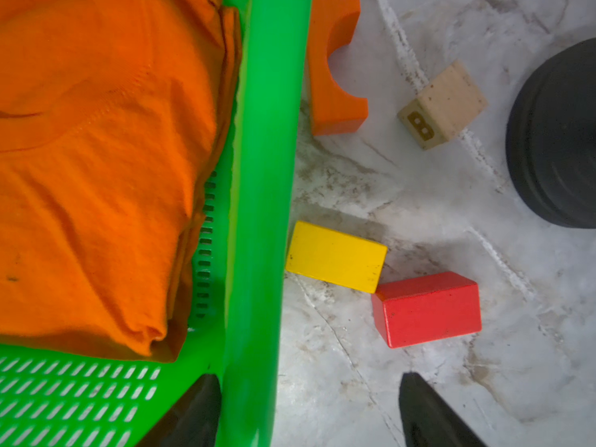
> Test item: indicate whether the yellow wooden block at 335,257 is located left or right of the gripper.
Right, as far as I can tell.
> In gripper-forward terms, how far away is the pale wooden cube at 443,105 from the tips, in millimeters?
Roughly 98 mm.
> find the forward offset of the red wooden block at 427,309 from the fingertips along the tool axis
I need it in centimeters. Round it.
About 6 cm.
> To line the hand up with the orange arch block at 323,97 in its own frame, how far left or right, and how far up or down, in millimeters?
The in-plane displacement from the gripper axis to the orange arch block at 323,97 amounts to 5 mm to the right and 84 mm up.
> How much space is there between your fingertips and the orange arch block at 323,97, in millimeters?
It's 127 mm.
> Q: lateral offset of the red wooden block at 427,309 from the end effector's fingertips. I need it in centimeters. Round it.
For the red wooden block at 427,309: 7 cm to the right.
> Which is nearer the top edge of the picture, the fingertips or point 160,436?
The fingertips are closer to the top edge than point 160,436.
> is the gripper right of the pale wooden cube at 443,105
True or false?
false
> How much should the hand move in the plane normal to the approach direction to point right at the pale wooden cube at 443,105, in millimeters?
The in-plane displacement from the gripper axis to the pale wooden cube at 443,105 amounts to 70 mm to the right and 81 mm up.
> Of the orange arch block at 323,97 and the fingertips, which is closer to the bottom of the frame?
The fingertips are nearer the bottom of the frame than the orange arch block at 323,97.
